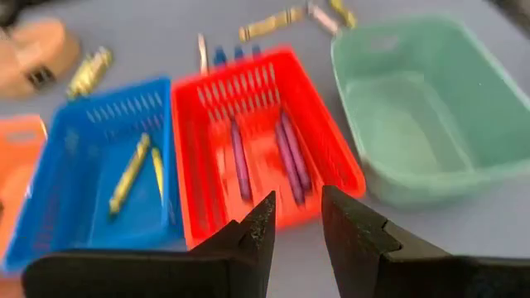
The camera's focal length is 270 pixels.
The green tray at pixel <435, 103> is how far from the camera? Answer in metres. About 0.240 metres.
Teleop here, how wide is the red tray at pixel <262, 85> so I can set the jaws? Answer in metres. roughly 0.113 metres
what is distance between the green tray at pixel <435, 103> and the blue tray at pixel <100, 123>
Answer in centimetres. approx 32.0 centimetres
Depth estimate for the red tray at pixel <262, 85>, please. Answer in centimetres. 25.7 centimetres or so.
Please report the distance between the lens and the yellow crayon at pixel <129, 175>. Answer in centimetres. 25.2 centimetres, roughly.
